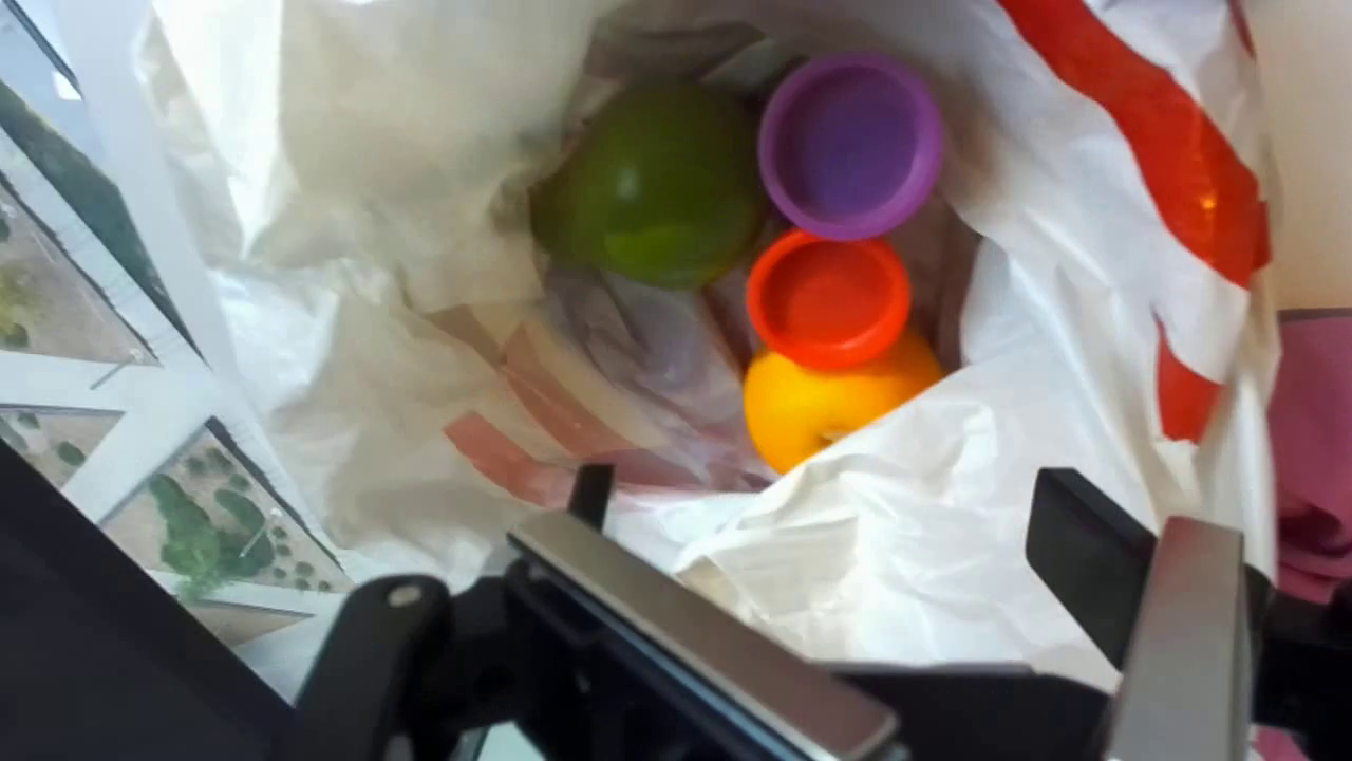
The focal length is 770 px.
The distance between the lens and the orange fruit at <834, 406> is 27 centimetres.
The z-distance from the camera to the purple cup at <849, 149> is 22 centimetres.
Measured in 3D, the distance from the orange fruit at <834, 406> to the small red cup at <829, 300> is 4 centimetres.
